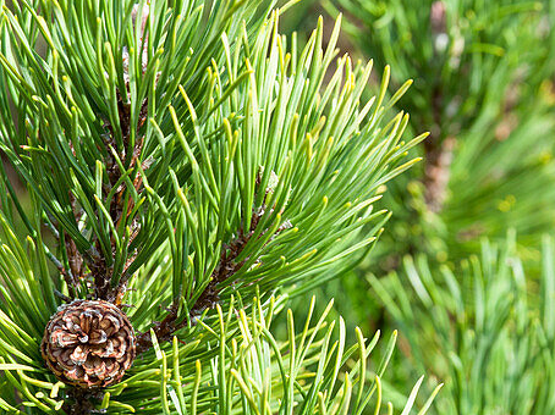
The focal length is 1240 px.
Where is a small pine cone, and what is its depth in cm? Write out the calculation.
Location: (89, 343)
Edges: (42, 346), (133, 342)
Apparent size = sqrt((133 - 42)^2 + (346 - 342)^2) = 91 px
True size: about 2.8 cm
Depth = focal length * true size / apparent size = 1240 * 2.8 / 91 = 38.2 cm
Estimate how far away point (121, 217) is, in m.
0.399
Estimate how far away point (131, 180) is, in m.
0.393
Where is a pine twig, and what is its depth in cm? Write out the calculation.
Location: (204, 294)
Edges: (141, 354), (264, 206)
Apparent size = sqrt((264 - 141)^2 + (354 - 206)^2) = 192 px
True size: about 6.3 cm
Depth = focal length * true size / apparent size = 1240 * 6.3 / 192 = 40.7 cm
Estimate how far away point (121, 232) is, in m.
0.397
